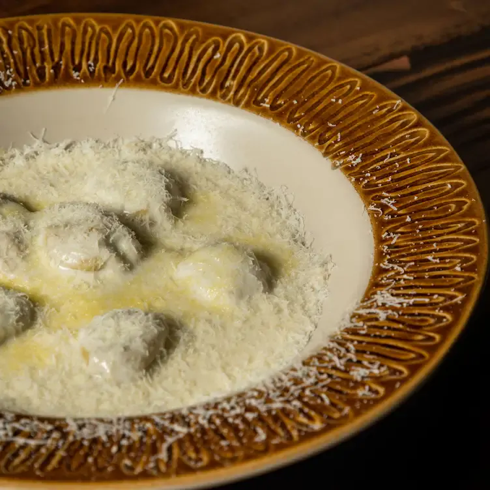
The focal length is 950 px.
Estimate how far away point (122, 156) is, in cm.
36.5
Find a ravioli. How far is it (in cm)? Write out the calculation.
Pixel: (86, 239)
Edge pixels: (36, 225), (139, 255)
Size in the image = √((139 − 36)² + (255 − 225)²) = 107 px
Real size ≈ 3.5 cm
Depth = focal length × real size ÷ size in the image = 950 × 3.5 ÷ 107 = 31.1 cm
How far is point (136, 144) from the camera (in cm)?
36.7
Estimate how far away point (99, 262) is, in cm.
30.7
